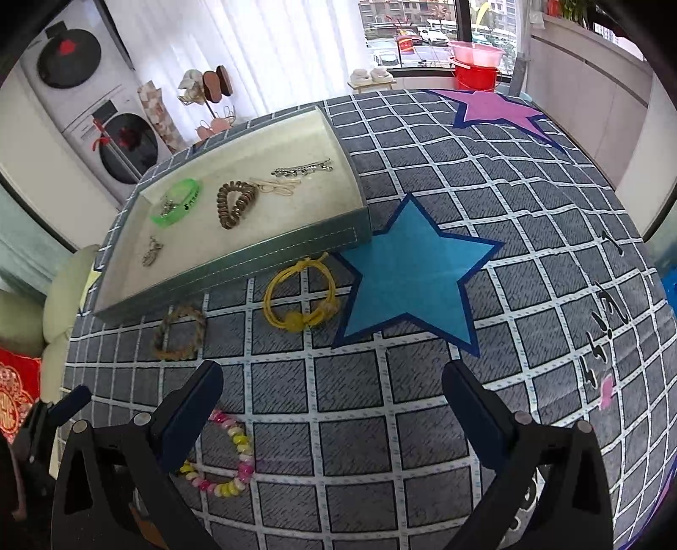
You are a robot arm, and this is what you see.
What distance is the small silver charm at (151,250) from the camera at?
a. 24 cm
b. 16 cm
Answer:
a
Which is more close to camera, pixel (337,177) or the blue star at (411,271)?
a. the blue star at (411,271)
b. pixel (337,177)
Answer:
a
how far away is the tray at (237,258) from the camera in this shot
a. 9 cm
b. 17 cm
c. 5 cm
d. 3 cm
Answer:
b
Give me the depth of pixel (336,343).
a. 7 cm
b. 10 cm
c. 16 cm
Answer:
c
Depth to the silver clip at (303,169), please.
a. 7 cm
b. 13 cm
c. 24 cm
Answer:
c
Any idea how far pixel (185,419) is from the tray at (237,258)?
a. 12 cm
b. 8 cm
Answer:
a
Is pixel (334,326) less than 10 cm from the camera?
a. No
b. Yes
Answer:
a
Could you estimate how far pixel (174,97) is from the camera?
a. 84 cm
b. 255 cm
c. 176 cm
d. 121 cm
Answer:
d
